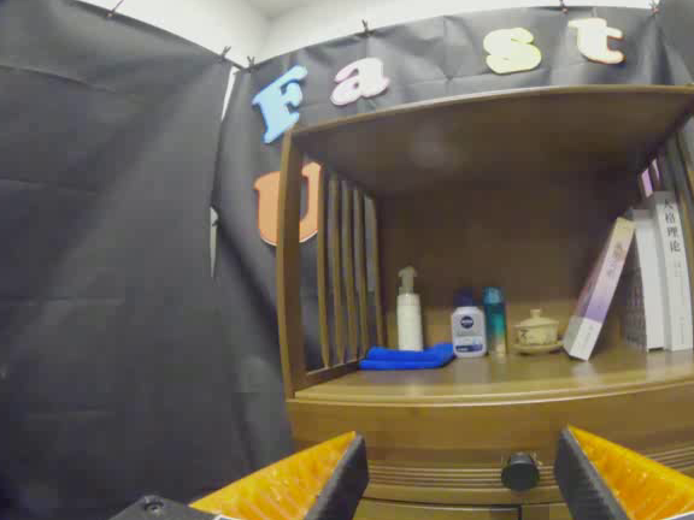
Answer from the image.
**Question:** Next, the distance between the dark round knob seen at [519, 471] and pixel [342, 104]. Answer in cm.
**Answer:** 138.6 cm.

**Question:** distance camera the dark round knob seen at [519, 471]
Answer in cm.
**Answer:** 28.4 cm.

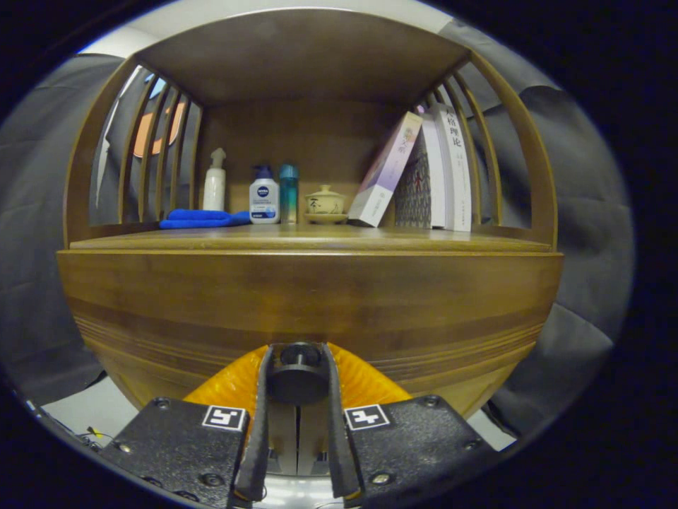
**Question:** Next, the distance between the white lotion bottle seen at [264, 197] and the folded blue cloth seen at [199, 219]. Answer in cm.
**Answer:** 14.8 cm.

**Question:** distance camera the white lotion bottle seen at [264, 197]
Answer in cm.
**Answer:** 42.9 cm.

